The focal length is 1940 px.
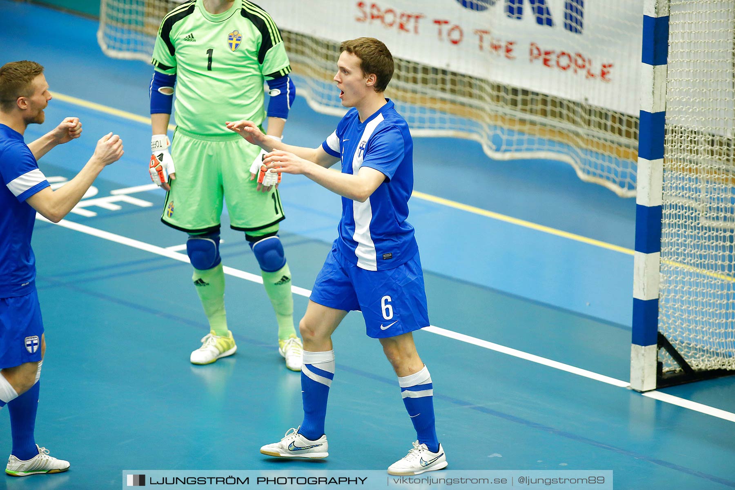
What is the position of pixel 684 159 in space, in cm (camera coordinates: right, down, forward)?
(219, -59, 1339)

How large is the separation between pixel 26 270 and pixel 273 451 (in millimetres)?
1945

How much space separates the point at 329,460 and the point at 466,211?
32.9 ft

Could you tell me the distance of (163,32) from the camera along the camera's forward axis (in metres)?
12.8

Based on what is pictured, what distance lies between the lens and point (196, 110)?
12.7 meters

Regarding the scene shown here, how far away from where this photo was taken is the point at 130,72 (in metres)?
30.7

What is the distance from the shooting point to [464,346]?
14.0 meters

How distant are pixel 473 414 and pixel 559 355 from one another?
2030mm

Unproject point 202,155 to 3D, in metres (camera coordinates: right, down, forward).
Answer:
(-1.08, -0.59, 12.75)

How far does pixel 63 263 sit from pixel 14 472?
6.75 metres

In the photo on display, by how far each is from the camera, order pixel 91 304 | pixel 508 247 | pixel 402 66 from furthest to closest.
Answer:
pixel 402 66 > pixel 508 247 > pixel 91 304

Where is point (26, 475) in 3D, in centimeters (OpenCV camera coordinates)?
(-176, 119, 1001)

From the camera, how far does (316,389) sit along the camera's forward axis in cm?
1041

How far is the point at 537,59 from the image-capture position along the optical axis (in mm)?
23266

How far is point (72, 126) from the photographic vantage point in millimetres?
9633

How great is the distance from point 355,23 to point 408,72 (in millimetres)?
1403

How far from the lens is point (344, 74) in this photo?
9664 mm

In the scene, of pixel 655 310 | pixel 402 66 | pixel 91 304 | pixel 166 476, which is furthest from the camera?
pixel 402 66

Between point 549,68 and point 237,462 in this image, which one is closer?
point 237,462

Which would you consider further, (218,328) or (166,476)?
(218,328)

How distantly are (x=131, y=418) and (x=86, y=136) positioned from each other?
43.0 ft

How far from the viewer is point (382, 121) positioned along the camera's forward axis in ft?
31.8
